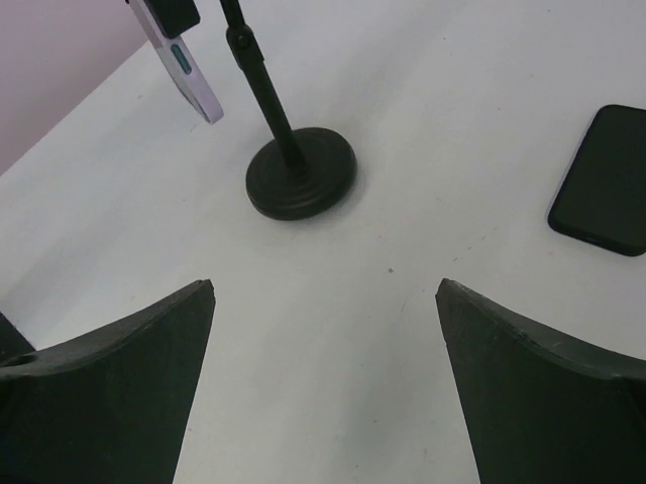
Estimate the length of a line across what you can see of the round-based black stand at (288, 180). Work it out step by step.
True size ≈ 11.5 cm
Opposite edges: (249, 198), (352, 151)
Size in pixels = sqrt((352 - 249)^2 + (198 - 151)^2) = 113 px
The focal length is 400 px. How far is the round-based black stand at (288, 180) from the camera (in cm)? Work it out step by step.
Depth = focal length * true size / size in pixels = 400 * 11.5 / 113 = 40.7 cm
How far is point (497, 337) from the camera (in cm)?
9.7
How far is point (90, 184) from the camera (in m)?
0.518
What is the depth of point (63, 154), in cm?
56.7
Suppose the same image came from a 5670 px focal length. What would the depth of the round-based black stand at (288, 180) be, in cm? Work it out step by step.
Depth = focal length * true size / size in pixels = 5670 * 11.5 / 113 = 577.0 cm
